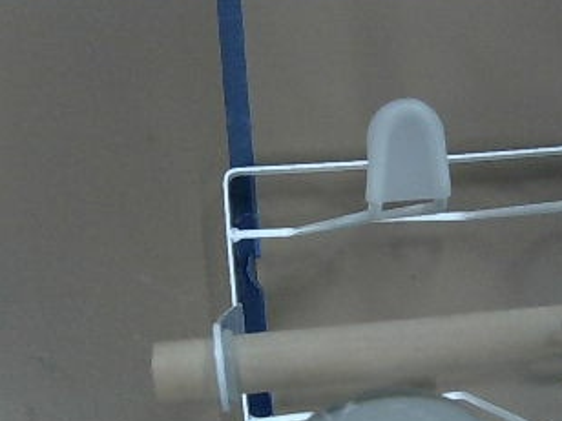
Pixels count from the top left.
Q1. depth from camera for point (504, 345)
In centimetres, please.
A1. Approximately 18.7 cm

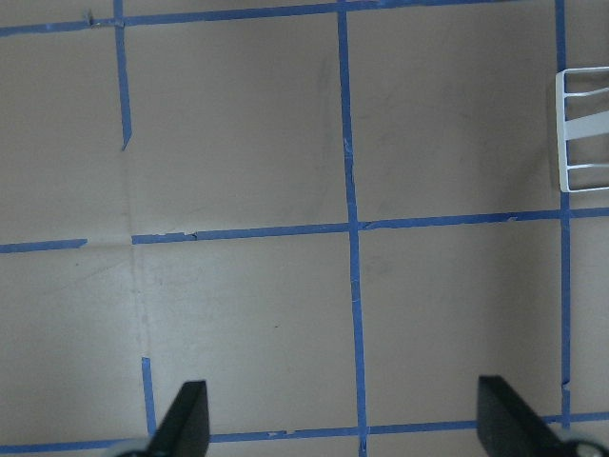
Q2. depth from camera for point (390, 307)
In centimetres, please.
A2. Approximately 50.9 cm

